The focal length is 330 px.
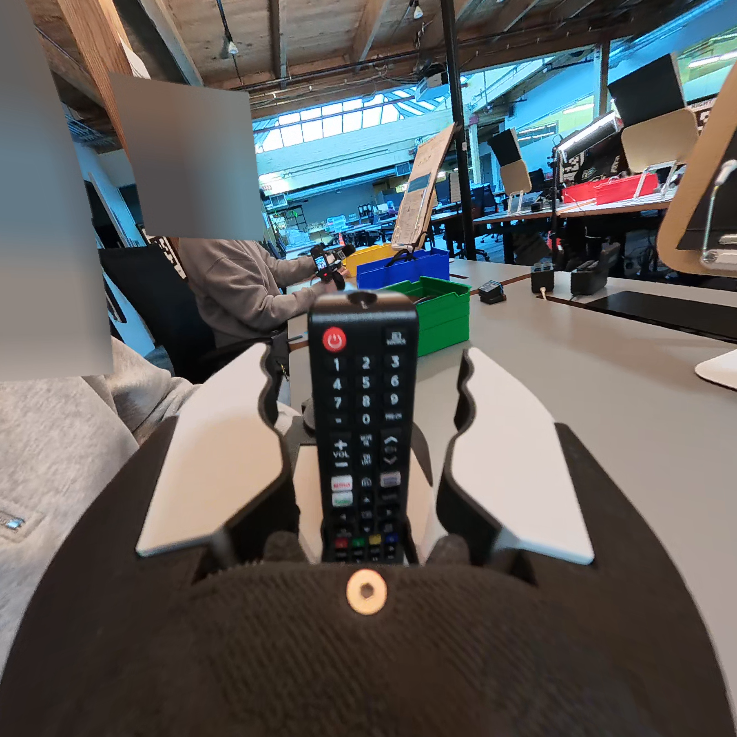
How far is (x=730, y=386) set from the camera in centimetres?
35.0

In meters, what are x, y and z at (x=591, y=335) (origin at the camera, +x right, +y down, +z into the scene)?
(0.361, -0.055, 0.533)

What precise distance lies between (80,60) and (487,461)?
18.866ft

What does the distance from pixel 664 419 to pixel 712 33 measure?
8.25 meters

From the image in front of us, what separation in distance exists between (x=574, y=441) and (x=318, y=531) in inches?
5.56

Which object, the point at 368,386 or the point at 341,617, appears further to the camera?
the point at 368,386

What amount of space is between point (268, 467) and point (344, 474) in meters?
0.09

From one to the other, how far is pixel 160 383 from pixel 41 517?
0.21 metres

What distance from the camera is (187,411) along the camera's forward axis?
90 mm

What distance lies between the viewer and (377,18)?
390.4 cm

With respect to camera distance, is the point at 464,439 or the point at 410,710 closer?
the point at 410,710

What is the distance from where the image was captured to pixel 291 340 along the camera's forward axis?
2.955 feet

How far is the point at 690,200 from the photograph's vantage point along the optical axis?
1.147 feet

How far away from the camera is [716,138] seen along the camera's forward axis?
1.097 feet

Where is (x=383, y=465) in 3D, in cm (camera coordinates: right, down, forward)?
(0.7, 4.6, 15.5)

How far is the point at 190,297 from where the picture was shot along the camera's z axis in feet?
4.25

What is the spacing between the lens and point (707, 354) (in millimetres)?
414

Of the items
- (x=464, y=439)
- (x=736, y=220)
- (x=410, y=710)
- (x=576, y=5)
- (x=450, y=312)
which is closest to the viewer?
(x=410, y=710)

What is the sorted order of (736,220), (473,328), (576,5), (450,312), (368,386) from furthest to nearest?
(576,5), (473,328), (450,312), (736,220), (368,386)

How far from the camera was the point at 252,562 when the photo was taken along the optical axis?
0.234ft

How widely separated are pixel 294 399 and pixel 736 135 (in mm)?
628

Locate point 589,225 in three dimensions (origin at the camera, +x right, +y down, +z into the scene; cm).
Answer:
(132.0, -85.9, 195.6)

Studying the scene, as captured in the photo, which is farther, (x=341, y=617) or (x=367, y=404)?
(x=367, y=404)
